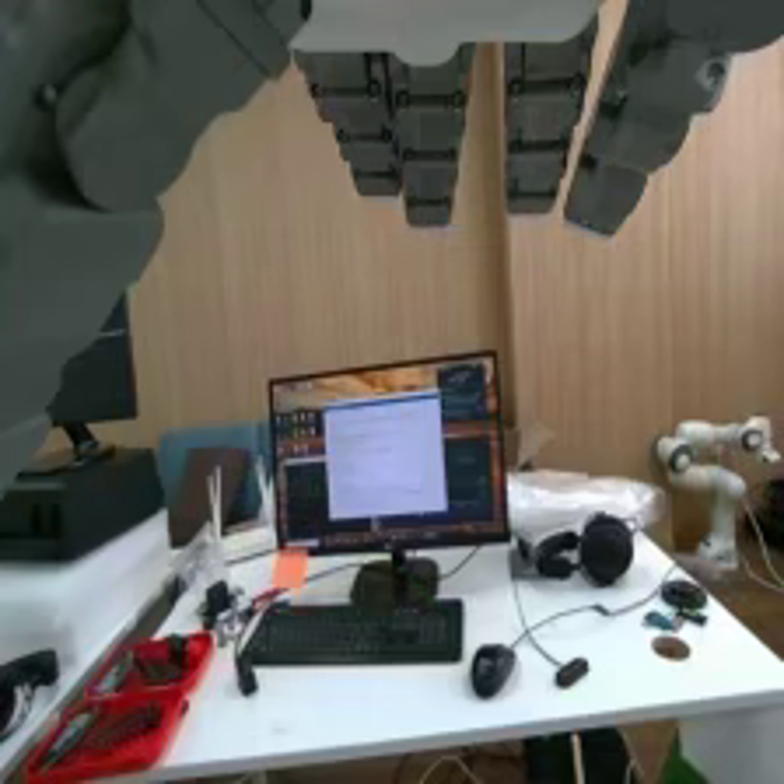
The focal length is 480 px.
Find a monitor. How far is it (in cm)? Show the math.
Position in the image: (386, 460)
Endpoints: (274, 471), (501, 457)
Size in the image = sqrt((501 - 274)**2 + (471 - 457)**2) = 227 px
Actual size ~ 52.0 cm
Distance from the camera = focal length * actual size / size in the image = 480 * 52.0 / 227 = 110.0 cm
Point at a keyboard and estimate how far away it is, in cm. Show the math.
Position in the image: (285, 635)
Endpoints: (253, 639), (459, 630)
Size in the image = sqrt((459 - 253)**2 + (639 - 630)**2) = 206 px
Actual size ~ 42.0 cm
Distance from the camera = focal length * actual size / size in the image = 480 * 42.0 / 206 = 97.9 cm
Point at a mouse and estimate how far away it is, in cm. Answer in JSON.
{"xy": [495, 666], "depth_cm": 78.8}
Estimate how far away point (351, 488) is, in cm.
109.3
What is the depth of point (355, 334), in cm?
262.3
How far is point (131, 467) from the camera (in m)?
1.219
